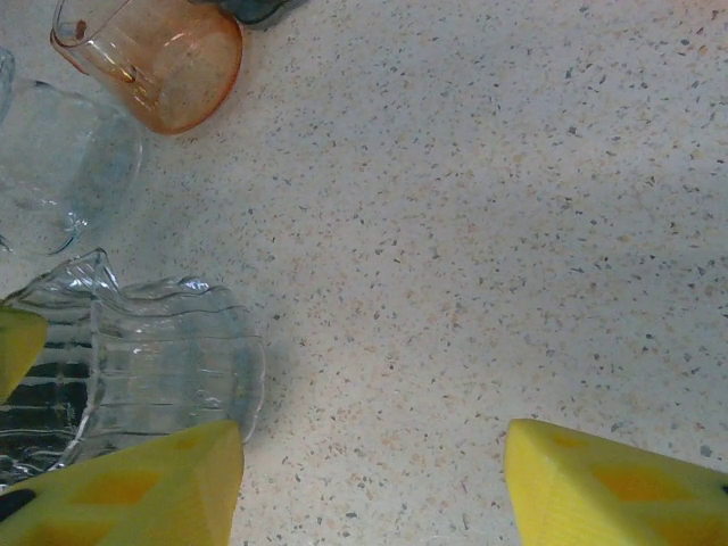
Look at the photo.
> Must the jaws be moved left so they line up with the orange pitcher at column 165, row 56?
Yes.
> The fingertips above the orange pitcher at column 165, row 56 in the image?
No.
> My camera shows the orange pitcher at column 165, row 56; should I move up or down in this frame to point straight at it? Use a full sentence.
Aiming the end effector at the orange pitcher at column 165, row 56 requires, in the camera image, a move up.
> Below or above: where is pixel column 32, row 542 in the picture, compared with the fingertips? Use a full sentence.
Pixel column 32, row 542 appears below the fingertips in the picture.
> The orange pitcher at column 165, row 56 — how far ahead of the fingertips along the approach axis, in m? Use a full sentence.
Depth-wise, along the approach, the orange pitcher at column 165, row 56 lies in front of the fingers by 0.329m.
